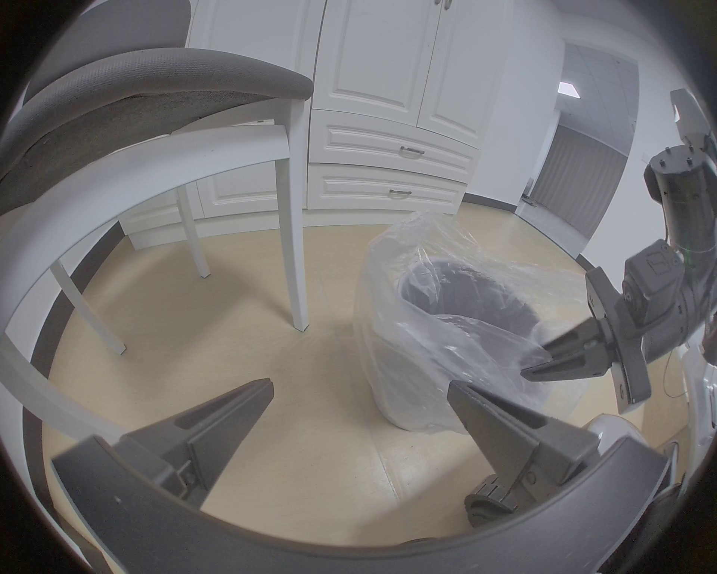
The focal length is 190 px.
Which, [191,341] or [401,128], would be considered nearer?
[191,341]

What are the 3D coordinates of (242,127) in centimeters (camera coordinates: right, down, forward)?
(-10.2, -14.0, 12.3)

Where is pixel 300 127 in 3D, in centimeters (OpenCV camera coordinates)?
(-6.7, -18.7, 18.0)

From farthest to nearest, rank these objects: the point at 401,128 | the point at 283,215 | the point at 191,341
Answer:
the point at 401,128 > the point at 191,341 > the point at 283,215

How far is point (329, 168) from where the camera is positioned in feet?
2.073

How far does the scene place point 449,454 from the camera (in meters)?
0.265

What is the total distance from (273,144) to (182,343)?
1.492 feet

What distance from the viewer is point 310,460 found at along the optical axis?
24.5 cm

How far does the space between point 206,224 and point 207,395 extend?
0.633 metres

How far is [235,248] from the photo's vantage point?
617mm

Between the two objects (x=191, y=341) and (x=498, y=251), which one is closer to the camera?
(x=191, y=341)

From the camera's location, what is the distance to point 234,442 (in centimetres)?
5.5

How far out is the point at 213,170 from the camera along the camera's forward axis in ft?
0.387

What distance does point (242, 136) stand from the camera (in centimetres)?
12.7

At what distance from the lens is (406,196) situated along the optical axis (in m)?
0.811

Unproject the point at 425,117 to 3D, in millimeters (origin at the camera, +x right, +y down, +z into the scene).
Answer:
(260, -658, 573)

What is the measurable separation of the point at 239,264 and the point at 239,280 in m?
0.085

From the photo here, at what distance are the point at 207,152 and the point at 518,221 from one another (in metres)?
2.426

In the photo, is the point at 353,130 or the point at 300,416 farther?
the point at 353,130

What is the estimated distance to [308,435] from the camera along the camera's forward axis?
274mm

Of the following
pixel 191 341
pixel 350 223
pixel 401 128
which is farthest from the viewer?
pixel 350 223

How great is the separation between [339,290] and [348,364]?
0.220 meters

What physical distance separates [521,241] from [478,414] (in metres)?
1.672
